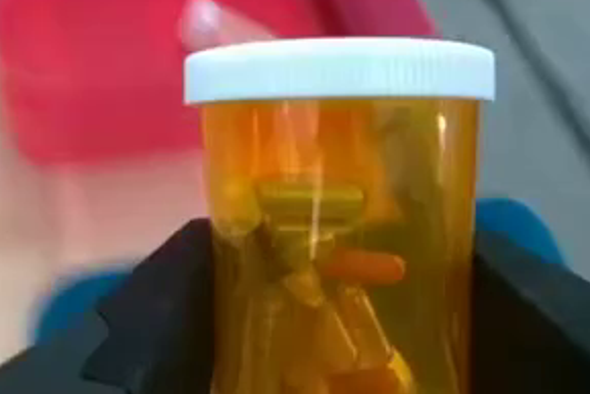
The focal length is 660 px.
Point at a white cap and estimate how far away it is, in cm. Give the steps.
Location: (339, 72)
Edge pixels: (184, 72), (494, 68)
Span in pixels = sqrt((494 - 184)**2 + (72 - 68)**2) = 310 px
Physical span ~ 4.1 cm
Depth = focal length * physical span / span in pixels = 660 * 4.1 / 310 = 8.7 cm
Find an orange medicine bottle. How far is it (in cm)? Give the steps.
Location: (339, 309)
Edge pixels: (217, 272), (468, 272)
Span in pixels = 468 - 217 = 251 px
Physical span ~ 3.3 cm
Depth = focal length * physical span / span in pixels = 660 * 3.3 / 251 = 8.7 cm
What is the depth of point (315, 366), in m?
0.082
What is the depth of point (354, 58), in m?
0.080
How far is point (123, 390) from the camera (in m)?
0.057
